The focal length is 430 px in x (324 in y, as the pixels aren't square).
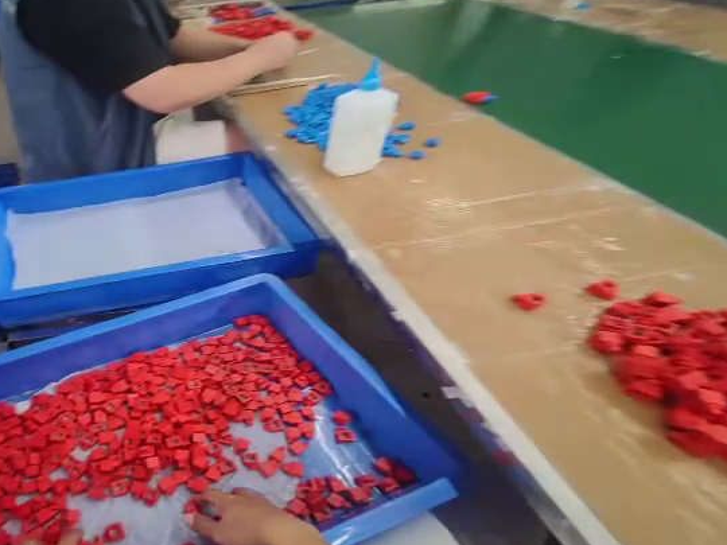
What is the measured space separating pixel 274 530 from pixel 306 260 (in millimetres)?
542

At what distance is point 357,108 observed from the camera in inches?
25.54

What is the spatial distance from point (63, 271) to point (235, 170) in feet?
1.659

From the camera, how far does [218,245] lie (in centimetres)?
91.6

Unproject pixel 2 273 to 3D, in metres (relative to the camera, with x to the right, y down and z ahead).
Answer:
(-0.643, -0.004, 0.628)

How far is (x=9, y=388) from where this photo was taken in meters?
0.507

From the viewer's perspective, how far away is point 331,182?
72.8 centimetres

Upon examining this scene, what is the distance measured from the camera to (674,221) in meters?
0.766

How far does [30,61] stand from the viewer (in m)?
0.709

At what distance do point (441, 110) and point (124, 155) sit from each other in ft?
2.165

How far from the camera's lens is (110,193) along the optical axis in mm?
852

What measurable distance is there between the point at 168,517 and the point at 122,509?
6.0 centimetres

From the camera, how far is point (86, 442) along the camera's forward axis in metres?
0.496

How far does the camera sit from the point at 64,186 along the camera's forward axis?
80.9 cm

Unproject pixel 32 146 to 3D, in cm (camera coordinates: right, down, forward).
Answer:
(-78.7, -43.4, 88.5)

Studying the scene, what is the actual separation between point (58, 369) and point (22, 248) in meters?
0.474

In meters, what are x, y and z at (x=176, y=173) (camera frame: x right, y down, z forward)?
(-0.396, -0.300, 0.905)
